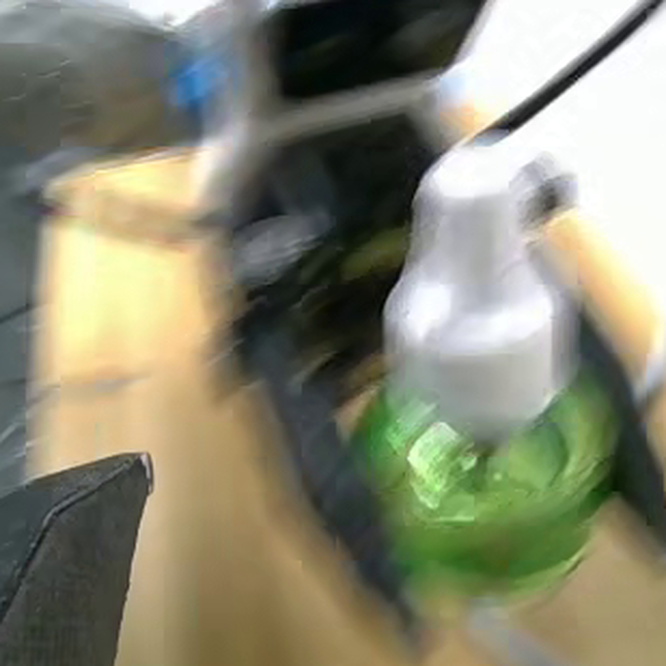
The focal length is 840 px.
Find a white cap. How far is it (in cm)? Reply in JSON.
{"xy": [479, 322], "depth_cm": 13.6}
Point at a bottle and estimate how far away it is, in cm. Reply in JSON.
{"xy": [483, 442], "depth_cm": 15.1}
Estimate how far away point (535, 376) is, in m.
0.14
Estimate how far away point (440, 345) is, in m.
0.14
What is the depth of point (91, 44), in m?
0.23
